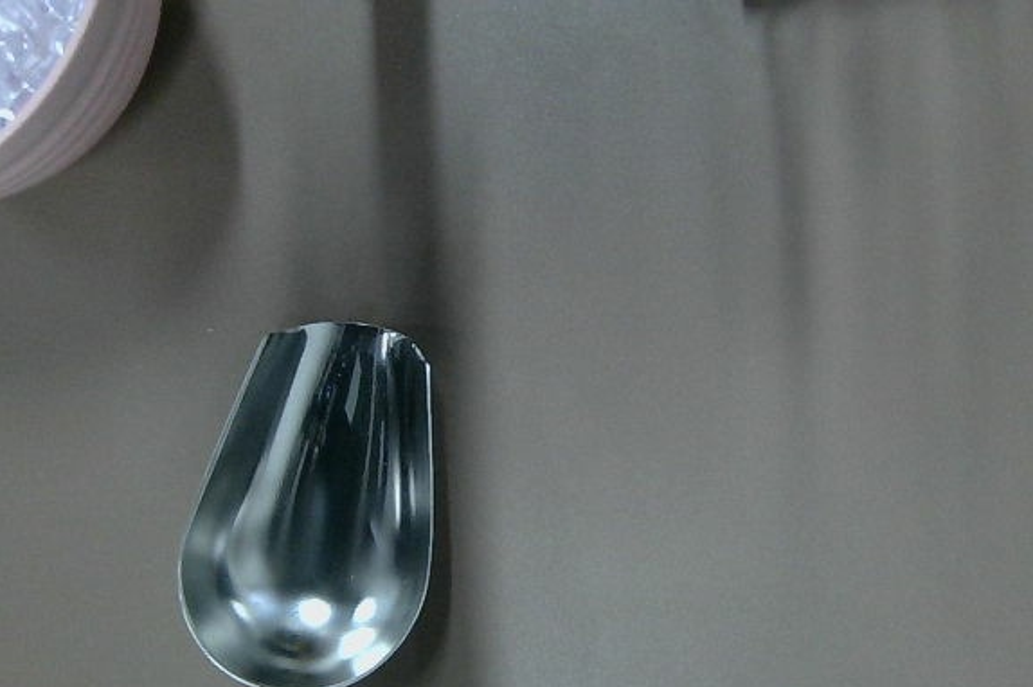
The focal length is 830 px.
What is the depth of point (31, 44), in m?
0.319
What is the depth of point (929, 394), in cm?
34.5
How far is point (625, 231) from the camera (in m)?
0.347
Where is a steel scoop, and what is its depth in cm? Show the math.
Pixel: (314, 522)
Edges: (179, 592), (432, 592)
Size in pixels = 432 - 179 = 253 px
Real size ≈ 9.7 cm
Depth = focal length · real size / size in pixels = 830 · 9.7 / 253 = 31.8 cm
